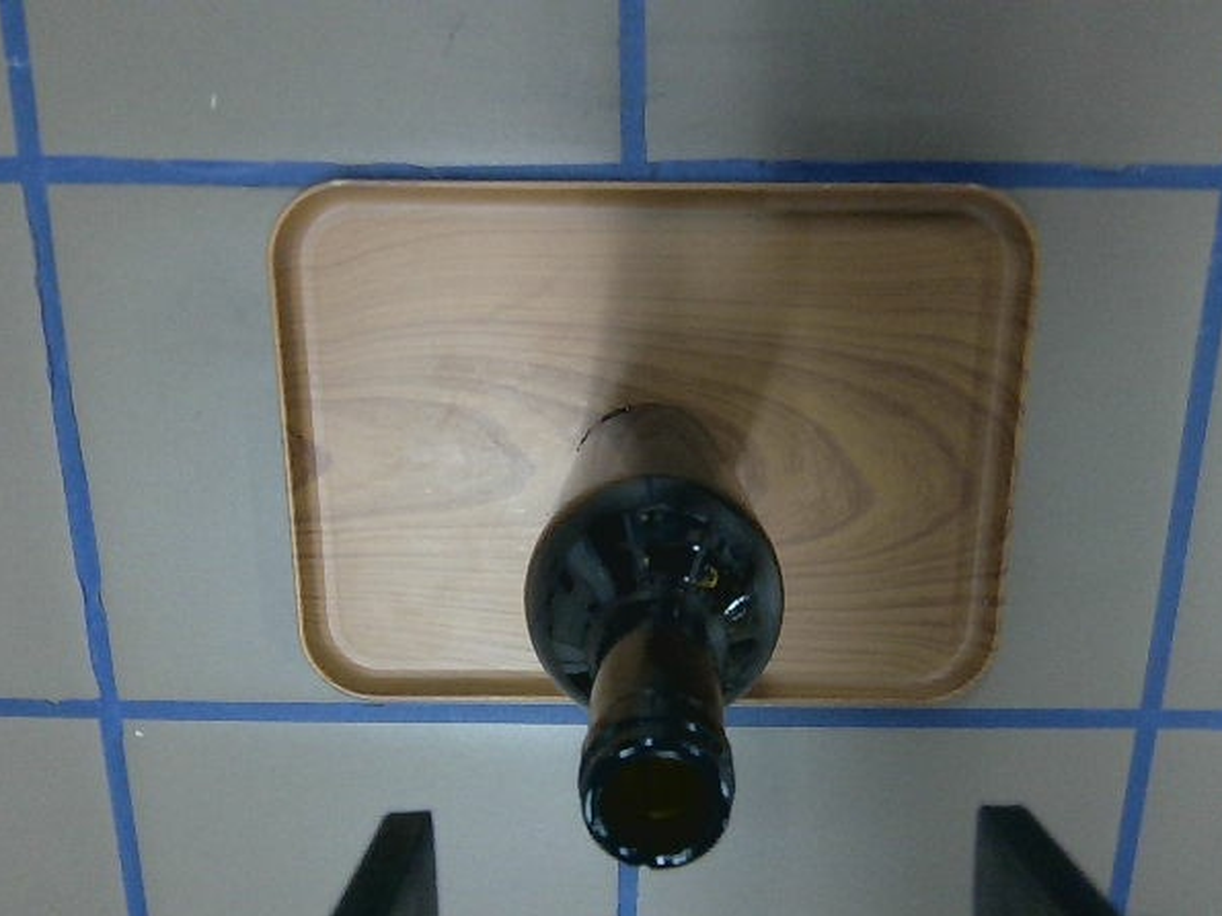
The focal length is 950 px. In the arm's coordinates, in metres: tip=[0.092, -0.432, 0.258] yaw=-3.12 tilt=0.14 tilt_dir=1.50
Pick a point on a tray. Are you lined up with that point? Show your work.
Tray: at (841, 329)
Going straight down, the gripper lands at: (696, 808)
Offset right in the picture ≈ 0.074 m
Offset up in the picture ≈ 0.065 m
Picture right, in the arm's axes = (cos(yaw), sin(yaw)) = (cos(-3.12), sin(-3.12)) = (-1.000, -0.022)
Picture up, in the arm's axes = (-sin(yaw), cos(yaw)) = (0.022, -1.000)
Move = offset right × picture right + offset up × picture up = 0.074 × (-1.000, -0.022) + 0.065 × (0.022, -1.000) = (-0.073, -0.067) m
Goal = tip + move = (0.092, -0.432) + (-0.073, -0.067) = (0.019, -0.499) m
Distance to move = √((-0.073)² + (-0.067)²) = 0.099 m
Lined up (within 0.02 m)? 0.099 ≥ 0.02, so no
